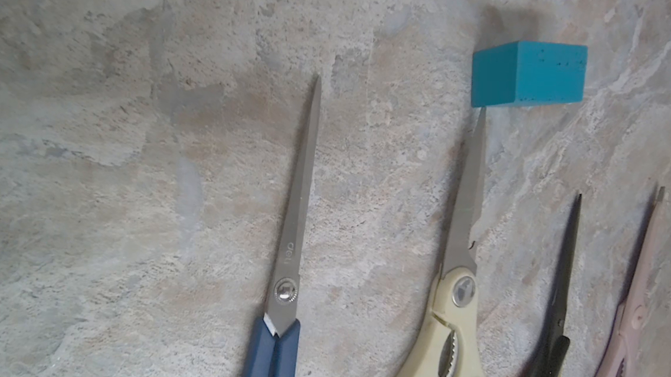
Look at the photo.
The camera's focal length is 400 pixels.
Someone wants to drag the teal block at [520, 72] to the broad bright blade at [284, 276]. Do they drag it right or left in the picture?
Left

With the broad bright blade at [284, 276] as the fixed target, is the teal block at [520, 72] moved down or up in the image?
Down

